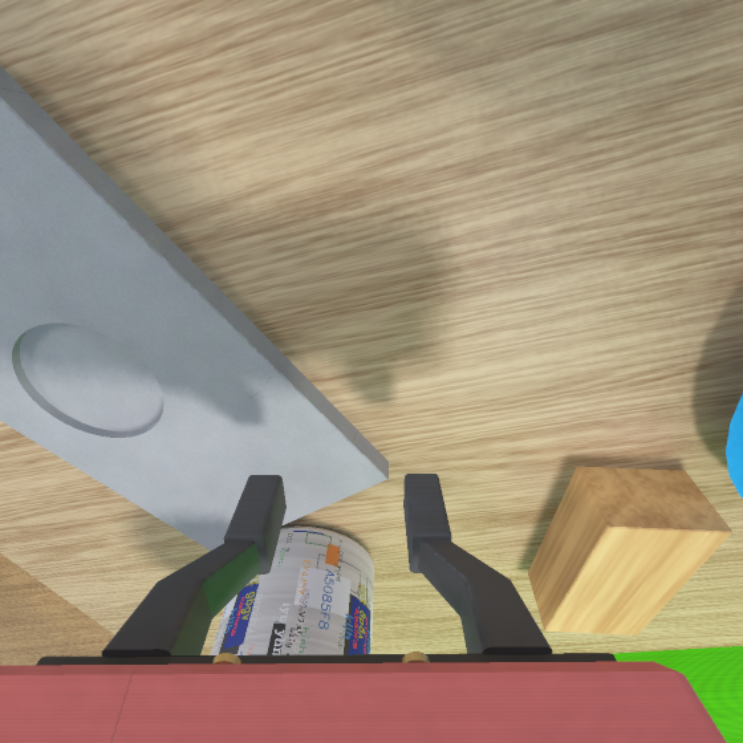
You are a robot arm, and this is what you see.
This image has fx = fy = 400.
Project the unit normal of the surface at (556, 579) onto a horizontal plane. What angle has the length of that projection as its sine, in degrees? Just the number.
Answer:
90
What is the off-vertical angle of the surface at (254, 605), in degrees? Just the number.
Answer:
0
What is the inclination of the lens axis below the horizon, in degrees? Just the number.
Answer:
55
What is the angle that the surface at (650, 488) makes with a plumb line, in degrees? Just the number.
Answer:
0
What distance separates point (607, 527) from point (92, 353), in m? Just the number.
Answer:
0.201
